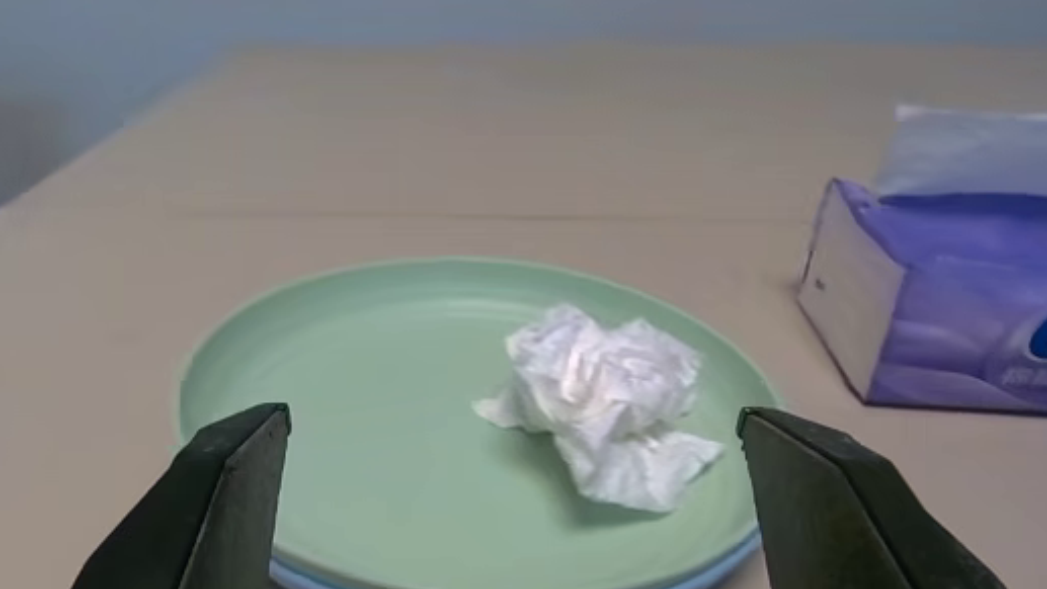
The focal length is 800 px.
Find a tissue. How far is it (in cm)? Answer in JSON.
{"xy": [598, 387], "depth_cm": 22.5}
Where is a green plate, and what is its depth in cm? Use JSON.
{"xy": [420, 505], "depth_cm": 23.3}
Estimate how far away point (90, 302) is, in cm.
37.7
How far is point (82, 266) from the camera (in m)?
0.416
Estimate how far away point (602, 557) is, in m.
0.211
